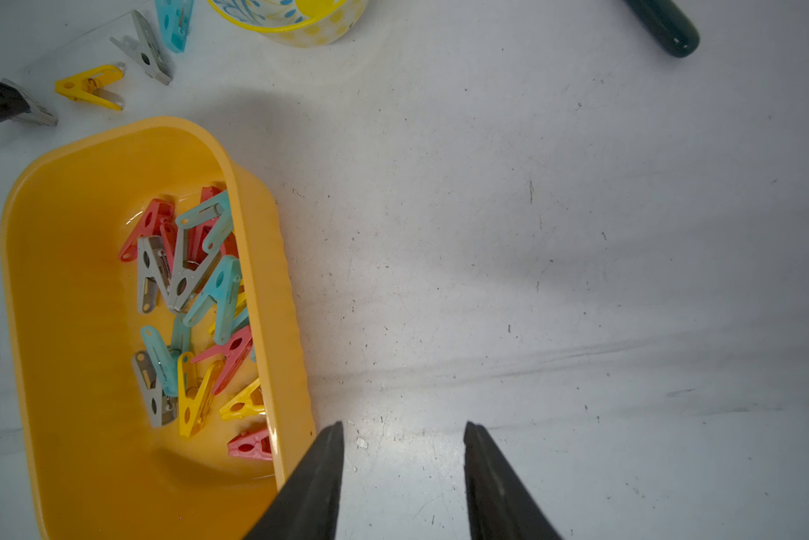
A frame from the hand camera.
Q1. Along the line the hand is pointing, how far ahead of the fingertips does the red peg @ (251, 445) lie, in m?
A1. Around 0.077 m.

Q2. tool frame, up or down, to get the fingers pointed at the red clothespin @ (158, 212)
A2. Up.

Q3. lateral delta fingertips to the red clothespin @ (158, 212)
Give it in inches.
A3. Left: 7.5 in.

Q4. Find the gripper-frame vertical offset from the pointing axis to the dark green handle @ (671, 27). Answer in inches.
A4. Up: 5.1 in.

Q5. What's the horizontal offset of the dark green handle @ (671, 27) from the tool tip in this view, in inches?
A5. Right: 6.2 in.

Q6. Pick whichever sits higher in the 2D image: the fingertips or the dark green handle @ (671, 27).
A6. The dark green handle @ (671, 27).

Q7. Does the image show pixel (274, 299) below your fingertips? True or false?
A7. False.

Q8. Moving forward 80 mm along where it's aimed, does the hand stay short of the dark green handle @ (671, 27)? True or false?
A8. True.

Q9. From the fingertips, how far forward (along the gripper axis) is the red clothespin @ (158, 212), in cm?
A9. Around 15.9 cm.

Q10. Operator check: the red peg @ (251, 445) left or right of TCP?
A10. Left.

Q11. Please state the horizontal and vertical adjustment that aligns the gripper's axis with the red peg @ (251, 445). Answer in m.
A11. Left: 0.112 m, down: 0.112 m.

